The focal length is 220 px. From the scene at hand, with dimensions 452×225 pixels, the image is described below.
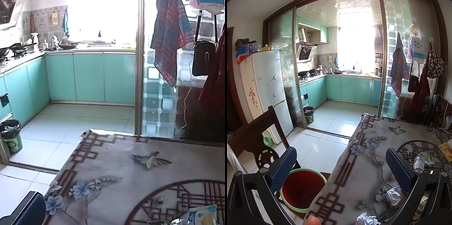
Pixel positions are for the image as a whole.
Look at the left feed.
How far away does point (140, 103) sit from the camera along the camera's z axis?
1.288 meters

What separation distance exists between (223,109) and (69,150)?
1445 millimetres

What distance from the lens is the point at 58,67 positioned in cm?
284.6

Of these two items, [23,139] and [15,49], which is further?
[15,49]

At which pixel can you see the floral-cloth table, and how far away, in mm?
(103, 172), 634 mm

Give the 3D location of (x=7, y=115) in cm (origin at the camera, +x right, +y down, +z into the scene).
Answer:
(-116.3, 1.4, 218.5)

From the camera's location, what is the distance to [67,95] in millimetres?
3017

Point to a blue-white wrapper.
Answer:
(205,220)

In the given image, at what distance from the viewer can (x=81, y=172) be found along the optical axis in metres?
0.639

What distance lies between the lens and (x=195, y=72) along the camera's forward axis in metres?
1.082

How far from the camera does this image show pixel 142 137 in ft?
2.633

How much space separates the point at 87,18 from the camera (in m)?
3.002

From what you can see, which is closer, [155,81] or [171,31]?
[171,31]

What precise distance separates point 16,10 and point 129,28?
1.618 metres

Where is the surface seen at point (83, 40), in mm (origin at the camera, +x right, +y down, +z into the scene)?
(-426, -1026, 2931)

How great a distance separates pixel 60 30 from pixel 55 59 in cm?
66.4

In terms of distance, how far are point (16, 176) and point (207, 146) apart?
1588 mm

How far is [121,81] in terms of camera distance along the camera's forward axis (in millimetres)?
2736
